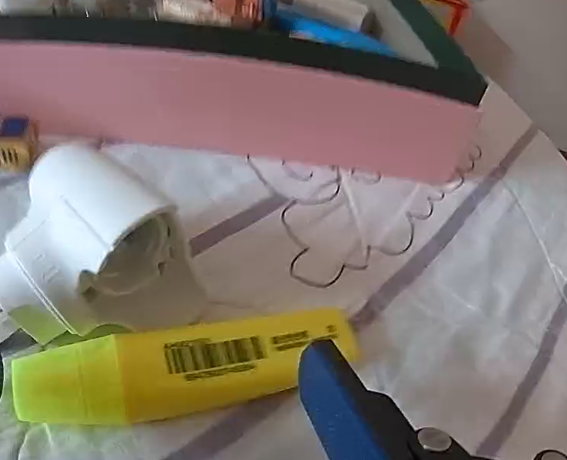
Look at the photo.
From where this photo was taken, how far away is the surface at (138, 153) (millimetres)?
193 millimetres.

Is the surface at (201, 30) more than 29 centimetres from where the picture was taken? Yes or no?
No.

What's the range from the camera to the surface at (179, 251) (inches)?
5.7 inches.

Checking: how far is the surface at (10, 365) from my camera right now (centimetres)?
11.7 centimetres.

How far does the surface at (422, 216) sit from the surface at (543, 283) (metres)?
0.070 metres.

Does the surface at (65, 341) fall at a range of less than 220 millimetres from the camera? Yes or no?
Yes.

